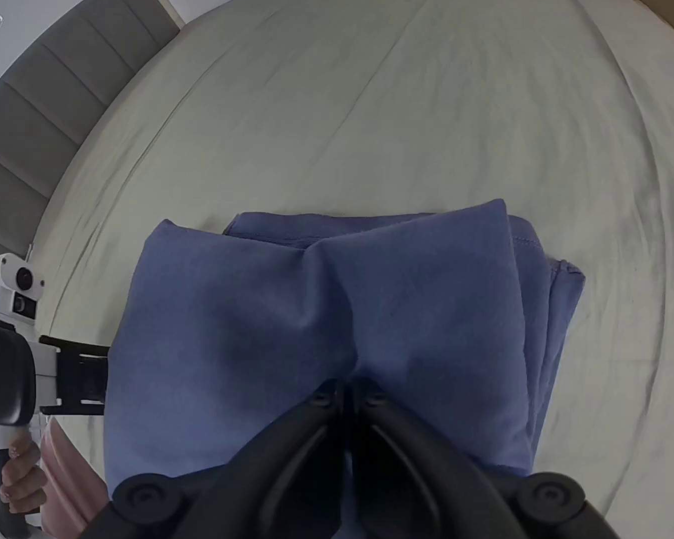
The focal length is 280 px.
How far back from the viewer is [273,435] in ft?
0.23

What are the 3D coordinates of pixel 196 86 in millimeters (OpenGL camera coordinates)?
(-194, 247, -305)

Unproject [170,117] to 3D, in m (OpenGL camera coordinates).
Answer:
(-0.215, 0.193, -0.292)

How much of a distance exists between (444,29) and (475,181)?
20.3 centimetres

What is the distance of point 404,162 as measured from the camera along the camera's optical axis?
0.16 meters

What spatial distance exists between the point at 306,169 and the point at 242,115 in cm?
11.5

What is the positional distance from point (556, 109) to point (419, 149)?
111 mm

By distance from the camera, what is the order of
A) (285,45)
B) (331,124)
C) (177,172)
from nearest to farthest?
1. (331,124)
2. (177,172)
3. (285,45)

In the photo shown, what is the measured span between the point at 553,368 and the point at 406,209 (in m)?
0.11

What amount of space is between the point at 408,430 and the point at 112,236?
313 mm

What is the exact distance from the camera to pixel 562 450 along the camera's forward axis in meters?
0.08

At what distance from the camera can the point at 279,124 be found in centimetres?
20.5

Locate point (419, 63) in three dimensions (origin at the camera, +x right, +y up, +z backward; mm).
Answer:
(67, 170, -188)

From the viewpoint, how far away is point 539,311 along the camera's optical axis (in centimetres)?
9.8

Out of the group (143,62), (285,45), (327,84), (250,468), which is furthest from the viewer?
(143,62)

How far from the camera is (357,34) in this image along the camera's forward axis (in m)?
0.24

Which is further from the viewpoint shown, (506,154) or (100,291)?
(100,291)

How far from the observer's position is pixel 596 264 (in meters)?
0.10

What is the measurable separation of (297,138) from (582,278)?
19.6cm

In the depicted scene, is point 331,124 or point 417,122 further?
point 331,124

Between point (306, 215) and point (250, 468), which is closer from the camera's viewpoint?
point (250, 468)

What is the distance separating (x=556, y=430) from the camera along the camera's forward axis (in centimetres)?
8.5

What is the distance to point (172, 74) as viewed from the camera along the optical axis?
0.38 m
